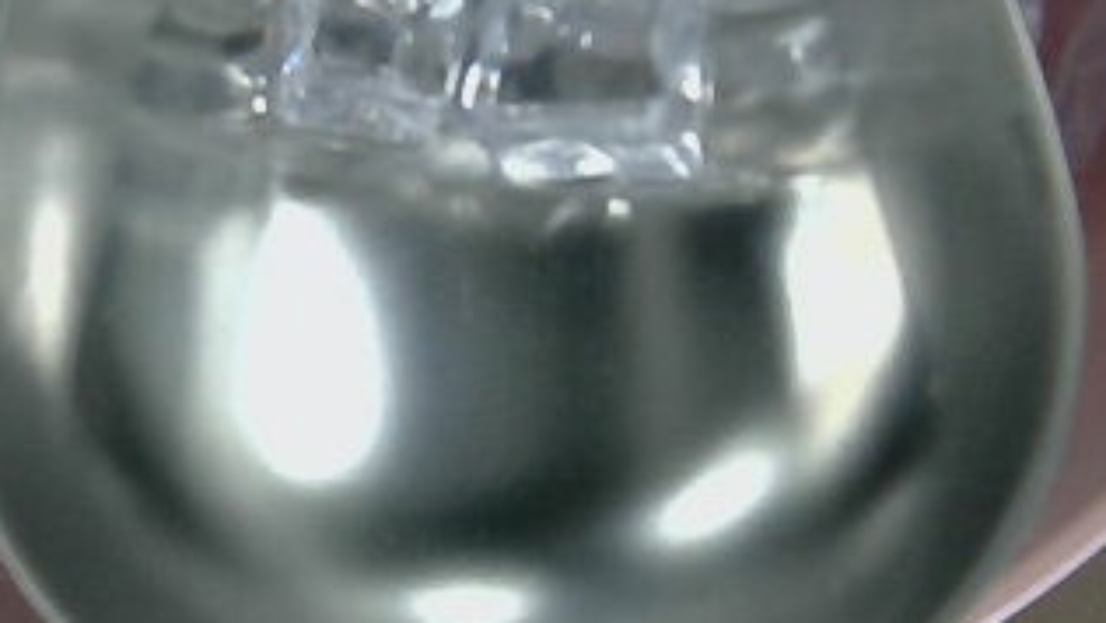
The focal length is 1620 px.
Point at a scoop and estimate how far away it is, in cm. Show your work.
Location: (512, 509)
Endpoints: (46, 612), (1075, 278)
Size in the image = sqrt((1075 - 46)**2 + (612 - 278)**2) = 1082 px
True size ~ 9.9 cm
Depth = focal length * true size / size in the image = 1620 * 9.9 / 1082 = 14.8 cm
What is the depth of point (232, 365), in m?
0.156
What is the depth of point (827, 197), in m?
0.160
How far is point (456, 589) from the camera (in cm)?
14.6
